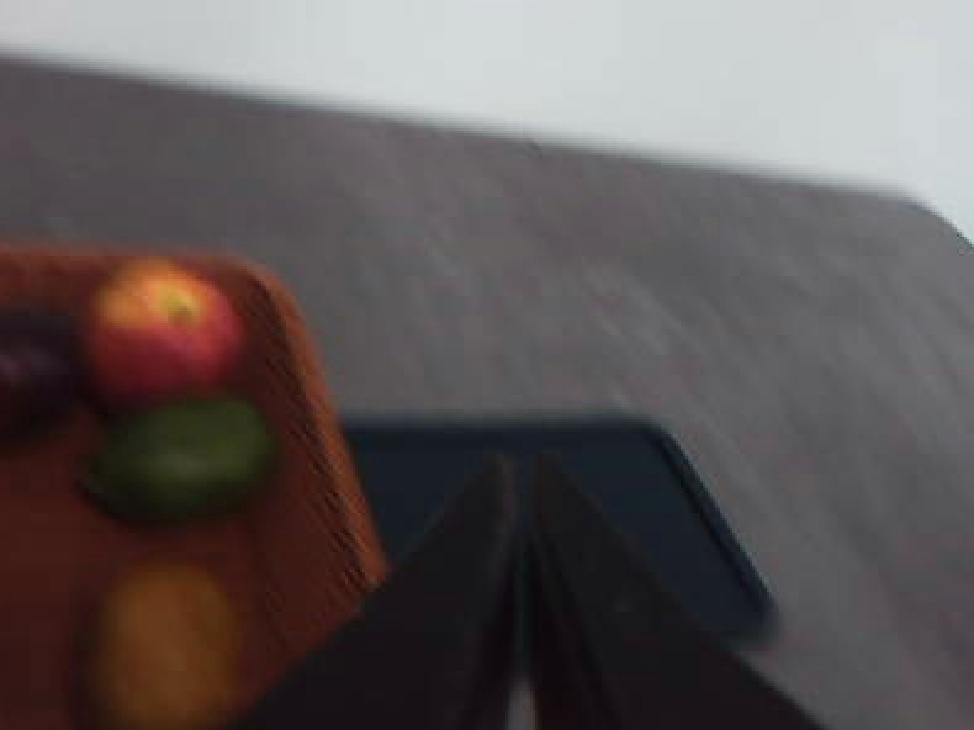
Pointing the fingers straight at the yellowish fruit calls for a shift of 5.2 in to the left and 8.8 in down.
